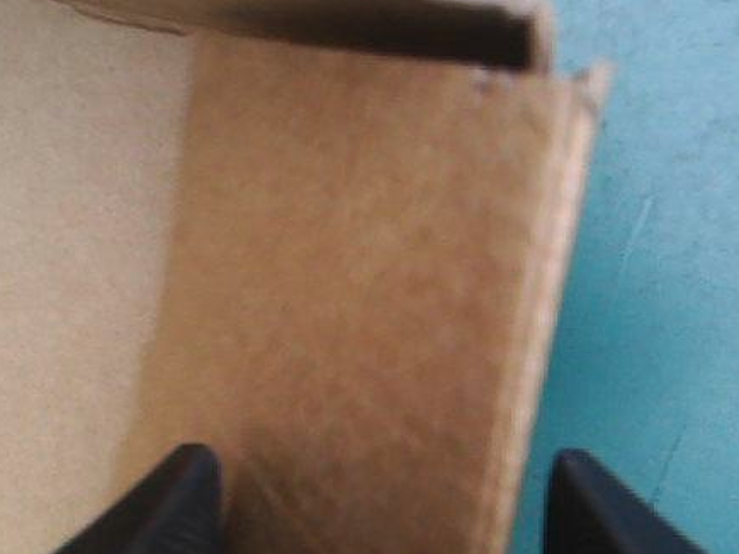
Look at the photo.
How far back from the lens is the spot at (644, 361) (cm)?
Seen from the camera, the spot at (644, 361) lies at a depth of 17.9 centimeters.

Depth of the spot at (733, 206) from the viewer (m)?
Relative to the camera, the spot at (733, 206) sits at a depth of 0.170 meters.

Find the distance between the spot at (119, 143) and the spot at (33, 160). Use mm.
Measured point to point, the spot at (119, 143) and the spot at (33, 160) are 22 millimeters apart.

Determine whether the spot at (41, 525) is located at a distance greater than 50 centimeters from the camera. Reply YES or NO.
NO

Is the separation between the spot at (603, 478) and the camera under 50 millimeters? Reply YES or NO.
NO

